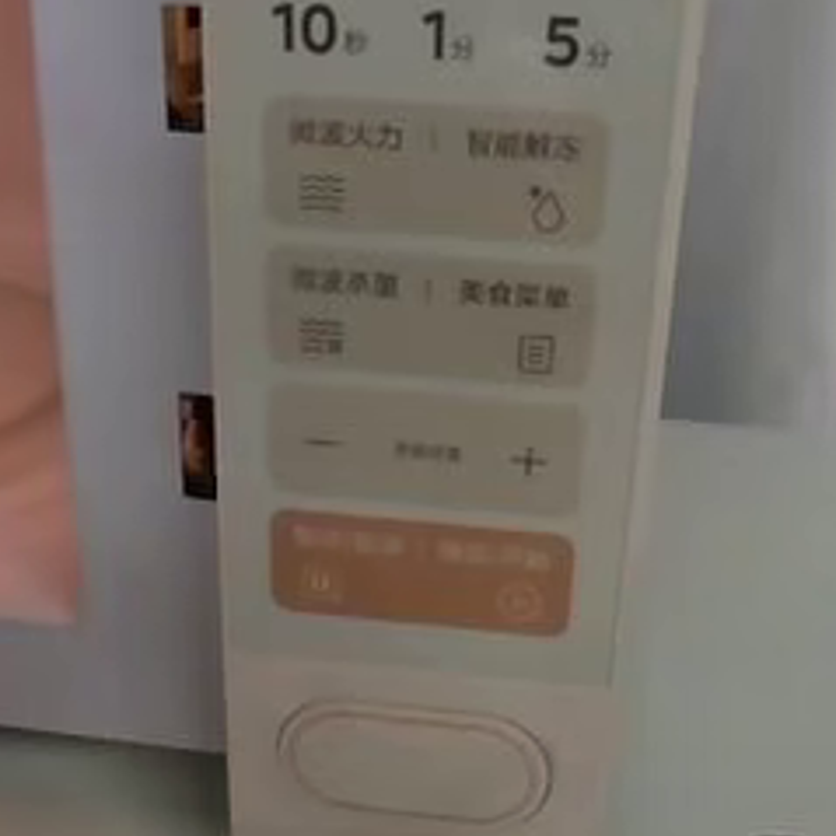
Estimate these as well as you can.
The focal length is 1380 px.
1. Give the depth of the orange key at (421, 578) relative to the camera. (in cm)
26.8 cm
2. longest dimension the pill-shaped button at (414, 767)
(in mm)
58 mm
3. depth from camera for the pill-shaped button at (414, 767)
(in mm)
288 mm
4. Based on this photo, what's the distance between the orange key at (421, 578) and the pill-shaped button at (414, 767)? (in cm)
4.6 cm
